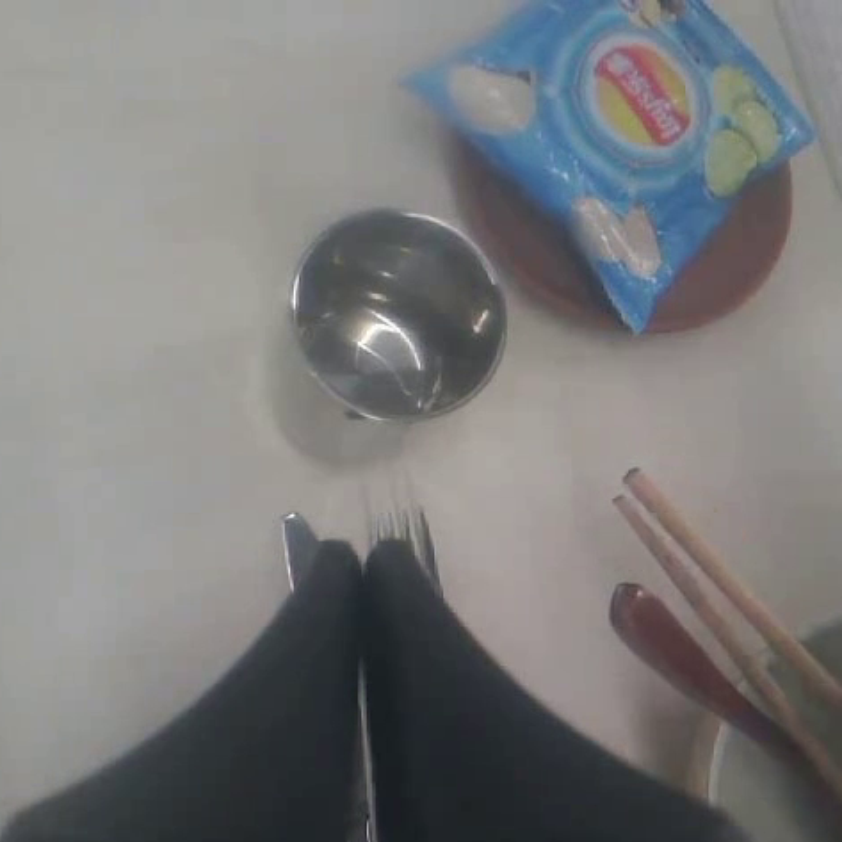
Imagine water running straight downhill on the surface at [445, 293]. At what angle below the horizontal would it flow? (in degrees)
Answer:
84
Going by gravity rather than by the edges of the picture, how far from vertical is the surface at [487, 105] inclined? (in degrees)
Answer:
73
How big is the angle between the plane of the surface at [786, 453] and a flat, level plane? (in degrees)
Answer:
0
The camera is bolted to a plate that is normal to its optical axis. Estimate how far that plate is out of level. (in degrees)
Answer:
21
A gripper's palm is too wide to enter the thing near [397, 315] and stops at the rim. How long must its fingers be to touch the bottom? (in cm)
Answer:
7.4
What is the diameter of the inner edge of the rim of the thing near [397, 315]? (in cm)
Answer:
6.0
